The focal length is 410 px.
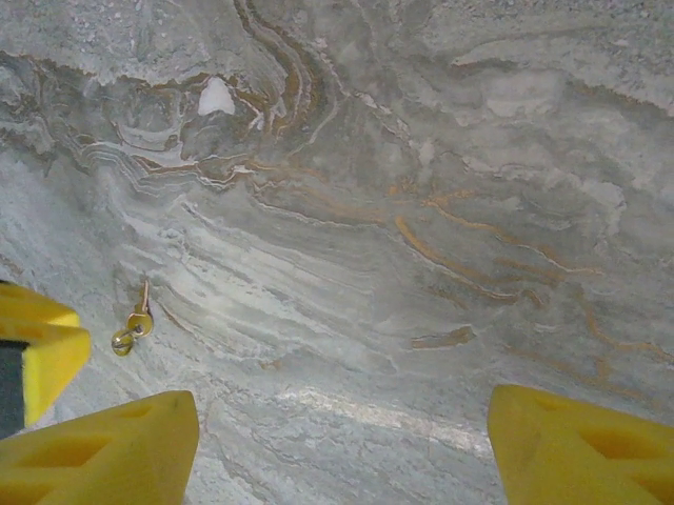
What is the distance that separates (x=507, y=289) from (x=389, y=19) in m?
0.112

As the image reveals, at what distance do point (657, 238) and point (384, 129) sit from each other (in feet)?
0.324

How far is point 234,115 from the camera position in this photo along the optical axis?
19.0 centimetres

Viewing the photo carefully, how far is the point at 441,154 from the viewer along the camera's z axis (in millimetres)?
153

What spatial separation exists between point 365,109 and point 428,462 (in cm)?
14.3

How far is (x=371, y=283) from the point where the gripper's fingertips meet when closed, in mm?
78

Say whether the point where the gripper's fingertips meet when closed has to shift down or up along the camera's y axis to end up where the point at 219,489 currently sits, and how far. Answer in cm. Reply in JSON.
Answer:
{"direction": "down", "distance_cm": 8.6}

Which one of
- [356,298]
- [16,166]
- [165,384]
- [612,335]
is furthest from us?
[16,166]

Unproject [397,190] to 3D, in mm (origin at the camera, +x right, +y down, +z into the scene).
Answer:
(23, -24, 161)

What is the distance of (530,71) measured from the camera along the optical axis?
139mm

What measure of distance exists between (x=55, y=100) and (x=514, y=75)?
0.824 feet

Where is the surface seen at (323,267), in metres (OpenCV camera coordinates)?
(-0.007, 0.007, 0.176)

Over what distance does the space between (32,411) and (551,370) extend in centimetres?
19.7

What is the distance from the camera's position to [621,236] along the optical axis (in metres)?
0.131

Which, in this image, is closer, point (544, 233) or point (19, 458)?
point (19, 458)

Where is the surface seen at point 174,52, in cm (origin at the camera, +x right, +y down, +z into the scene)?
(-8.2, -9.9, 20.2)

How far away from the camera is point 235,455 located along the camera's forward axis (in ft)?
0.664

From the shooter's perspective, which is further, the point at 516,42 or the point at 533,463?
the point at 516,42

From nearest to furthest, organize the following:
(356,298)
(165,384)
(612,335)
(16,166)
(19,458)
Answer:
(19,458)
(612,335)
(356,298)
(165,384)
(16,166)

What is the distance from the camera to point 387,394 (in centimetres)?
16.8

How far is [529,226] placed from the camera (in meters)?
0.142

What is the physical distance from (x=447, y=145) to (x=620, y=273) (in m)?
0.072

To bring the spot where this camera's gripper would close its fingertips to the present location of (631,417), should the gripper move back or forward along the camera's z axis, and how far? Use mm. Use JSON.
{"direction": "back", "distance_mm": 20}

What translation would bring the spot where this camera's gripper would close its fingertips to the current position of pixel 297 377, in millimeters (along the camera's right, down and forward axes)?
(-20, 21, 91)

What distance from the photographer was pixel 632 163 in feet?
0.423

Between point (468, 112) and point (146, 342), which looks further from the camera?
point (146, 342)

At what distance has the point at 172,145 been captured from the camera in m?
0.206
